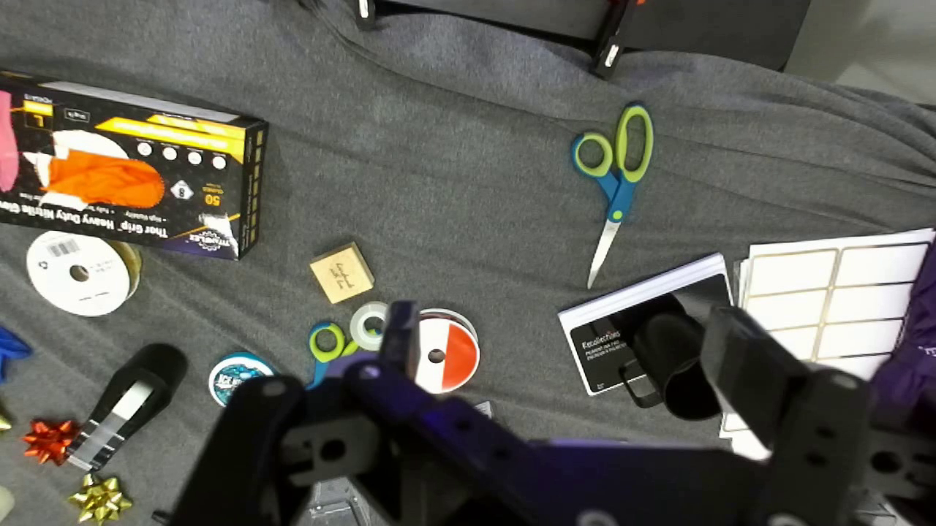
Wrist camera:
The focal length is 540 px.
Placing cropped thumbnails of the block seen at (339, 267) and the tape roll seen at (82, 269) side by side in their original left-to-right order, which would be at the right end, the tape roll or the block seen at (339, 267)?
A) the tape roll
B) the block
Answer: B
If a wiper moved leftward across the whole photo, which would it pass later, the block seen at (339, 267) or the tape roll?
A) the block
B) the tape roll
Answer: B
